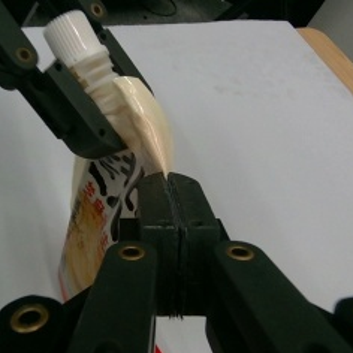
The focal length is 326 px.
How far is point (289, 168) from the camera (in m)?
0.317
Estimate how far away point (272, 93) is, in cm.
37.5
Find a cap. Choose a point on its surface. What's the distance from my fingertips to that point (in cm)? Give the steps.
Where the fingertips would meet: at (162, 198), depth ~ 11.2 cm
Cap: at (71, 35), depth ~ 11.6 cm
Ahead = object depth - fingertip depth = 11.6 - 11.2 = 0.4 cm
Right of the fingertips ~ -3.3 cm
Down from the fingertips ~ -5.8 cm
Total distance = sqrt(ahead**2 + right**2 + down**2) = sqrt(0.4**2 + (-3.3)**2 + (-5.8)**2) = 6.7 cm
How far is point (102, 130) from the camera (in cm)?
10.0
